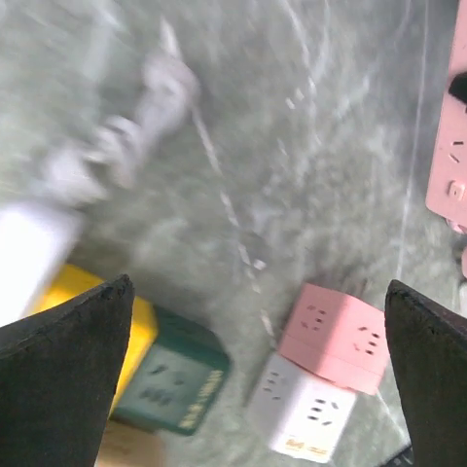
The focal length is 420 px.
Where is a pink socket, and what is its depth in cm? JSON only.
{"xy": [333, 342], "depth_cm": 28.9}
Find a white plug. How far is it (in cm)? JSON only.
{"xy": [299, 409], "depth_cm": 29.0}
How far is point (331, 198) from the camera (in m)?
0.340
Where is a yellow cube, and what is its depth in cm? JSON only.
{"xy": [75, 281], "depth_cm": 22.7}
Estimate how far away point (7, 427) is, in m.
0.078
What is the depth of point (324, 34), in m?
0.311
